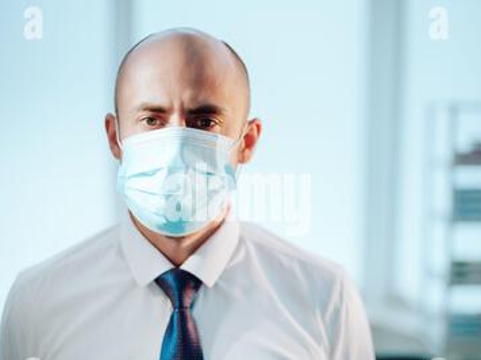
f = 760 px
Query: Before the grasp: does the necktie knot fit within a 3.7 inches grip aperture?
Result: yes
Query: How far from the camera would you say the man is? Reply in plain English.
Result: The man sits about 36.7 inches away.
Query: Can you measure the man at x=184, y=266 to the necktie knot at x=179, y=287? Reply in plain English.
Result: ~1.1 inches
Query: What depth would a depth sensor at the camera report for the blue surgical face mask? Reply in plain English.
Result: Approximately 35.8 inches.
